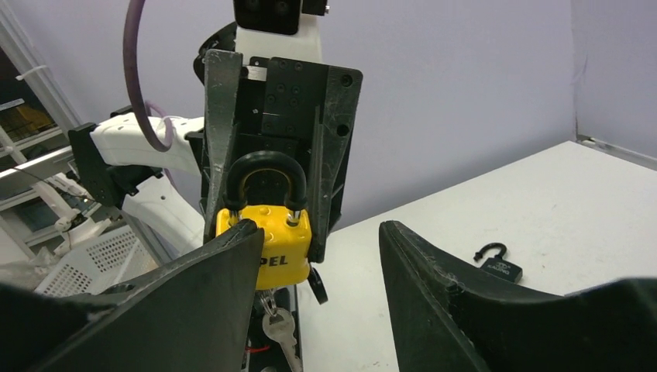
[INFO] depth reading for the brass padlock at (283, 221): 16.4 cm
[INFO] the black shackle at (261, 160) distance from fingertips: 3.8 cm
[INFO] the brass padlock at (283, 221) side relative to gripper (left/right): left
